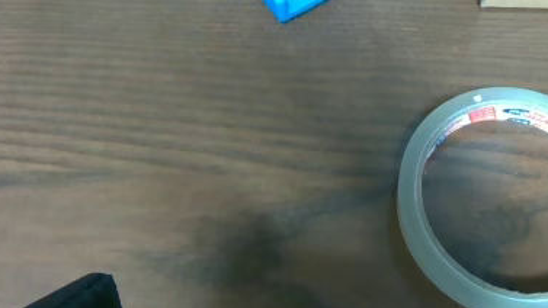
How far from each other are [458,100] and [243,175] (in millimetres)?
97

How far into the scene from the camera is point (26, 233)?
8.42 inches

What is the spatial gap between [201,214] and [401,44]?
0.121m

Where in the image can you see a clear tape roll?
[416, 185]

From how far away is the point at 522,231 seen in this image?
177 mm

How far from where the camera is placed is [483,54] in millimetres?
210

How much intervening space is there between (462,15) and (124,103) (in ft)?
0.555

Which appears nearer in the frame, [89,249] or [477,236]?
[477,236]

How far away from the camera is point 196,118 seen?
8.76 inches

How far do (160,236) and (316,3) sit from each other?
0.430 ft

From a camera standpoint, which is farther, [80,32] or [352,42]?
[80,32]

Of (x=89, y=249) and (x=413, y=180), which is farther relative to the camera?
(x=89, y=249)

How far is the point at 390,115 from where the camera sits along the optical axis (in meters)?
0.206

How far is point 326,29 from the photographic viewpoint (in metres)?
0.231

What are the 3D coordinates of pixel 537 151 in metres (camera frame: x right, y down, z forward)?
(0.112, -0.001, 0.188)

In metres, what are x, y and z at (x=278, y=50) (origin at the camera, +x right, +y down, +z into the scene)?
(0.003, -0.051, 0.230)

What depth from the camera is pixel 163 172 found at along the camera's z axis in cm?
21.4

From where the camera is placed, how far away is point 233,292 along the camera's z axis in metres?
0.188
